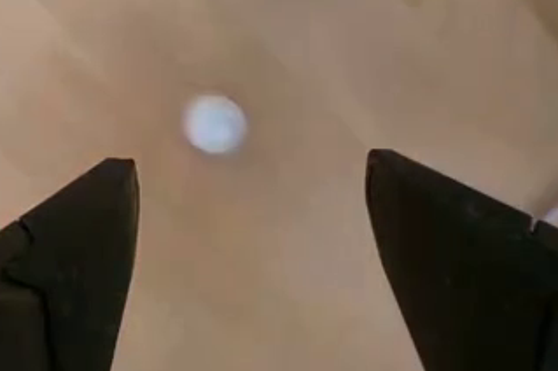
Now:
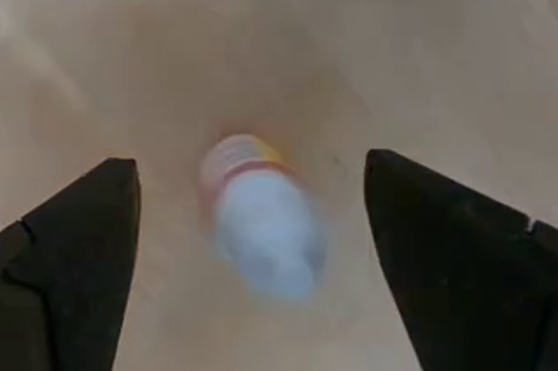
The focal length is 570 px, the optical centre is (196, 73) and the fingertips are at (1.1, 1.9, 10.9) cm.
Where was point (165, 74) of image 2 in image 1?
[159, 60]
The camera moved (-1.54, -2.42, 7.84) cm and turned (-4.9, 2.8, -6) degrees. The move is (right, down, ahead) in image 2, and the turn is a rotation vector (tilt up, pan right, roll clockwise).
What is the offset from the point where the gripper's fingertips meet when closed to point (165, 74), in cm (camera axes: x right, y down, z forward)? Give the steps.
Match in image 1: (159, 60)
Lens distortion: small
Corrected for the turn = (159, 60) rotated by (4.9, -2.8, 6) degrees = (135, 6)
Disparity in y = 6 - 74 = -68 px
Pixels from centre = 6 - 73 = -67 px
Depth = (focal length · move down - pixels from centre · move ahead) / disparity = (570 · (-2.42) - (-67) · 7.84) / (-68) = (-1379.4 - (-525.28)) / (-68) = -854.12 / (-68) = 12.6 cm
Right of the camera = (x - centre x) · depth / focal length = (165 - 196) · 12.6 / 570 = -0.7 cm
Down from the camera = (y - centre y) · depth / focal length = (74 - 73) · 12.6 / 570 = 0.0 cm
From the fingertips = (right, down, depth) - fingertips = (-0.7, 0.0, 12.6) - (1.1, 1.9, 10.9) = (-1.8, -1.9, 1.7) cm
Would the fingertips close on that exact spot? no
